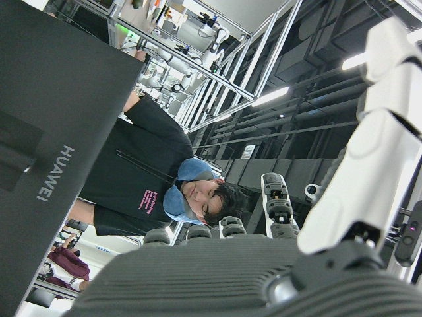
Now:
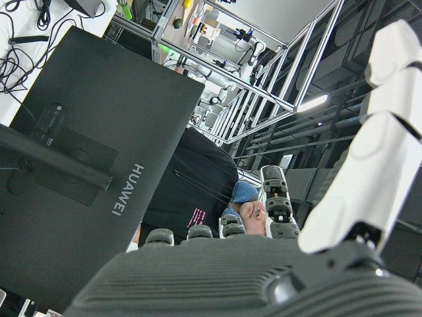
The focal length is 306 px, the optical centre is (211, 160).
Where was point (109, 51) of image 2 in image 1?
[37, 20]
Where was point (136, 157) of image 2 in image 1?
[65, 138]
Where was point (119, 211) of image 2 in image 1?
[45, 197]
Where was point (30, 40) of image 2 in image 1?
out of view
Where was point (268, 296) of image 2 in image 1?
on the gripper
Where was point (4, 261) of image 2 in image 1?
out of view
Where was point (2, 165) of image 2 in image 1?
out of view
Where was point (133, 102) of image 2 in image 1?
[63, 78]
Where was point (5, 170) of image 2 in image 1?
out of view
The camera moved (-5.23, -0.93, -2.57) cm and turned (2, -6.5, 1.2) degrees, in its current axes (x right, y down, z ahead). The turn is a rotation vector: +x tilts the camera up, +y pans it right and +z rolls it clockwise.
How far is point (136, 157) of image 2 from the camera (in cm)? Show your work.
Match in image 1: (65, 138)
Lens distortion: small
Without the rotation = (65, 138) rotated by (-2, 6.5, -1.2) degrees = (106, 152)
Parallax in x = 106 - 136 = -30 px
Pixels from centre = 106 - 211 = -105 px
Depth = (focal length * move right - pixels from centre * move ahead) / parallax = (306 * (-5.23) - (-105) * (-2.57)) / (-30) = (-1600.38 - 269.85) / (-30) = -1870.23 / (-30) = 62.3 cm
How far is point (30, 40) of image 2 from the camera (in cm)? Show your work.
Match in image 1: out of view, so can't triangulate
Depth ~ 72.4 cm
